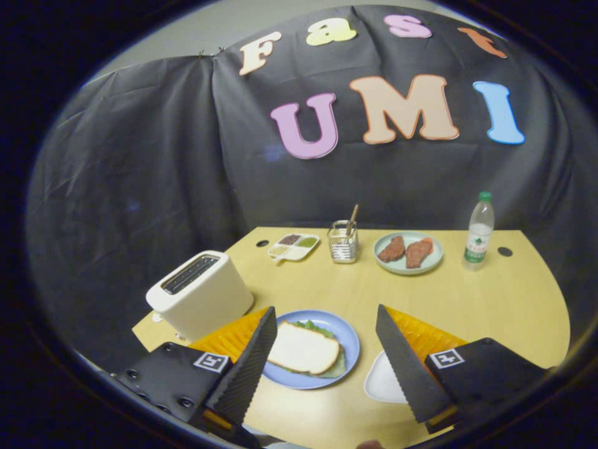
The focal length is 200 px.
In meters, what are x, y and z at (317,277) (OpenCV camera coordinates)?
(0.047, 0.164, 0.536)

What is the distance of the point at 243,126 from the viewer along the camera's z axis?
84.4 centimetres

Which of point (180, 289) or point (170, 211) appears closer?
point (180, 289)

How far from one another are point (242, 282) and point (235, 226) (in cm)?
69.6

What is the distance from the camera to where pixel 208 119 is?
86.9 cm

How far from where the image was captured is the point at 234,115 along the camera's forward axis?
32.76 inches

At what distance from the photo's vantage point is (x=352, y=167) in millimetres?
725

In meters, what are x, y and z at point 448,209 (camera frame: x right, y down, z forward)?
(0.550, -0.073, 0.613)

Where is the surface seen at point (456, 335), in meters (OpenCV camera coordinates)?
(0.289, 0.244, 0.241)

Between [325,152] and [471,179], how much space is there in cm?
56.4

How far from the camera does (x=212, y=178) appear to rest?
96.1 centimetres

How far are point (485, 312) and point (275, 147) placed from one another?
96.9 cm

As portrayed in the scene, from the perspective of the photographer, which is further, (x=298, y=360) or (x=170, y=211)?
(x=170, y=211)

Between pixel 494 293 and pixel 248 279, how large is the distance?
0.68 metres

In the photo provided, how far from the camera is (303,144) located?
77.0 centimetres

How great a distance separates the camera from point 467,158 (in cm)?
48.4

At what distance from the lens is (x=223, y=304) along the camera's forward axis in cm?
39.6

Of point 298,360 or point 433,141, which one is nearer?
point 298,360

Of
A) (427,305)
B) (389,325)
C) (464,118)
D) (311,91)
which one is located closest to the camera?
(389,325)

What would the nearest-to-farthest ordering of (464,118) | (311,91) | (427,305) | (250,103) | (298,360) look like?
1. (298,360)
2. (427,305)
3. (464,118)
4. (311,91)
5. (250,103)

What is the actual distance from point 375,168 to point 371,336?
624 mm

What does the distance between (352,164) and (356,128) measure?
0.517 feet

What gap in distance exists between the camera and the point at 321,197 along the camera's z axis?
85.6cm
